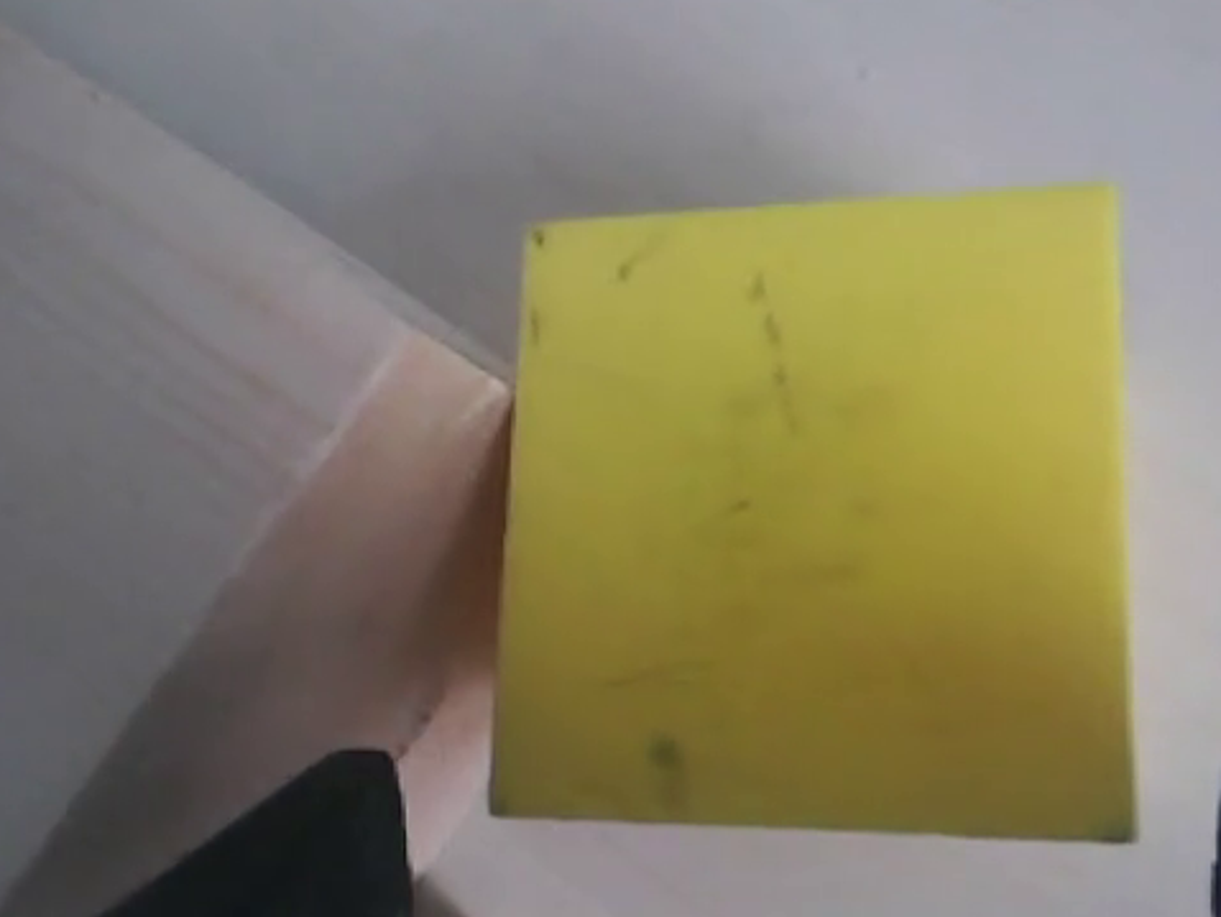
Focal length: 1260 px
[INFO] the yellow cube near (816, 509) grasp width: 5.9 cm
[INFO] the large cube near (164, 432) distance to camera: 11.4 cm
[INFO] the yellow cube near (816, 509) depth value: 11.7 cm
